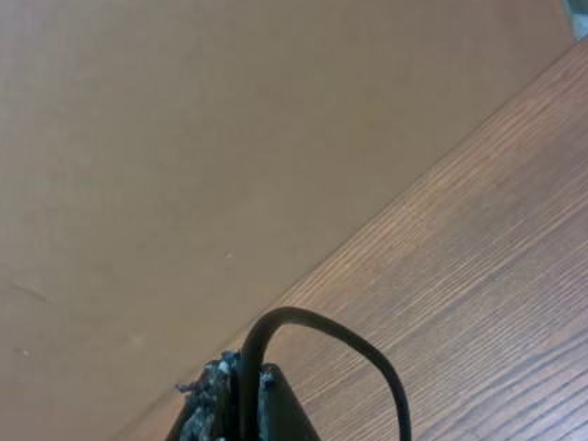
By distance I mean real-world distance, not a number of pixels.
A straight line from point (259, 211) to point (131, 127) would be 181 millimeters long.
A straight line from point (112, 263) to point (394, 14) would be 423 millimeters long.
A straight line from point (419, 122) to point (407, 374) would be 285 millimeters long.
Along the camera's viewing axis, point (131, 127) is 454 millimeters out.
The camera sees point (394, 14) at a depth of 466 millimeters.
